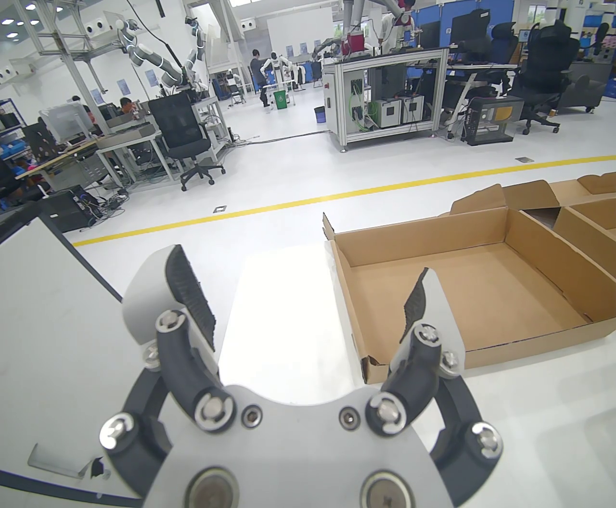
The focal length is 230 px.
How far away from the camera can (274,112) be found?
533.9 cm

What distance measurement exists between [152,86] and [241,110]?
8.964 ft

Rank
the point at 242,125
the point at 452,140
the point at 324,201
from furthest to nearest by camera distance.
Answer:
the point at 242,125 → the point at 452,140 → the point at 324,201

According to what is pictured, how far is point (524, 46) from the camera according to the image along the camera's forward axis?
102.55 inches

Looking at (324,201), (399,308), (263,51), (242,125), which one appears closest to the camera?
(399,308)

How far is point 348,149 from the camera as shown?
2905 millimetres

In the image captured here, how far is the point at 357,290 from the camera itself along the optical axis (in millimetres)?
378

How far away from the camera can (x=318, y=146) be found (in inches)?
126.81

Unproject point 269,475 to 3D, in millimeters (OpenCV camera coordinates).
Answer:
(-6, 46, 46)

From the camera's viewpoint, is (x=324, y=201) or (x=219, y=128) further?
(x=219, y=128)

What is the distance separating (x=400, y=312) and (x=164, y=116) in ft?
11.113

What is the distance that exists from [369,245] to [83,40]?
200.78 inches

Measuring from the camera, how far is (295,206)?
6.708ft

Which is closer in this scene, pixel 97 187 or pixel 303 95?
pixel 97 187

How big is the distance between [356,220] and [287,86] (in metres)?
6.457

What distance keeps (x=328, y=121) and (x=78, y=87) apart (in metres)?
3.685

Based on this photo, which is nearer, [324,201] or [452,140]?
[324,201]

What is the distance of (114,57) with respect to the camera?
11.620ft

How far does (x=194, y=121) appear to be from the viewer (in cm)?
271.7

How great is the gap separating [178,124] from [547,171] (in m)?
3.826

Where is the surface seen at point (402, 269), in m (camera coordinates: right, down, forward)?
(0.177, 0.021, 0.398)

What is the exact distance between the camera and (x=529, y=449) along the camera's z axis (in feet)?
0.631

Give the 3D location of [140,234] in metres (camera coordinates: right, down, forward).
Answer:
(-1.526, -0.215, 2.147)
